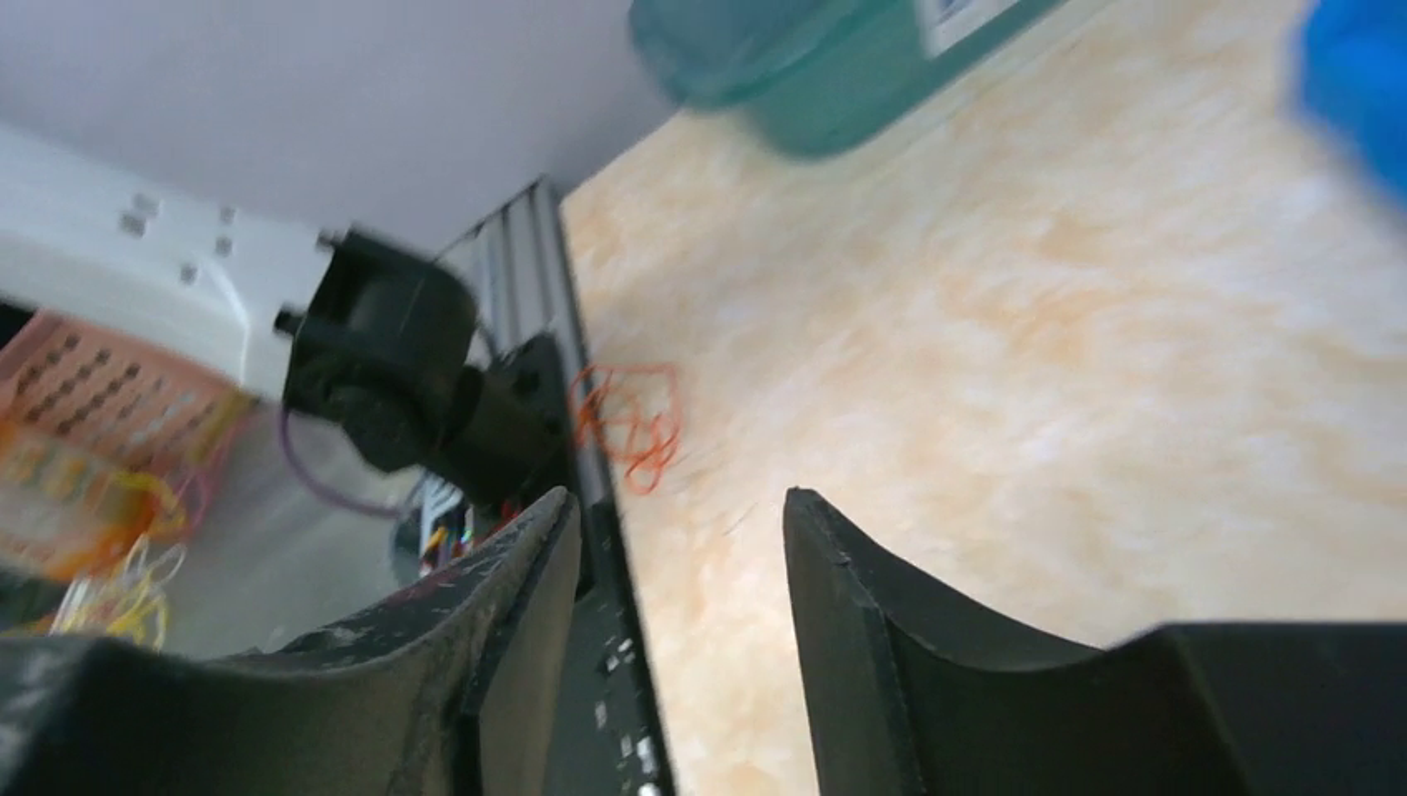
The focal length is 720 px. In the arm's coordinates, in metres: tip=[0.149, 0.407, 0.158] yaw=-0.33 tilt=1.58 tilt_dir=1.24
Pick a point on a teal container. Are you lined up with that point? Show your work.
Teal container: pixel (823, 67)
Where the gripper would land if lowered straight down: (897, 703)
Error right in the image ≈ 0.039 m, after correcting for the viewing angle (in raw pixels, the point is left of the landing spot)
Error up in the image ≈ 0.281 m
Image right, in the arm's axes = (cos(yaw), sin(yaw)) = (cos(-0.33), sin(-0.33)) = (0.946, -0.324)
Image up, in the arm's axes = (-sin(yaw), cos(yaw)) = (0.324, 0.946)
Move = error right × image right + error up × image up = 0.039 × (0.946, -0.324) + 0.281 × (0.324, 0.946) = (0.128, 0.253) m
New position = tip + move = (0.149, 0.407) + (0.128, 0.253) = (0.277, 0.660) m
Length of the move = √(0.128² + 0.253²) = 0.284 m
Lined up (within 0.02 m)? 0.284 ≥ 0.02, so no
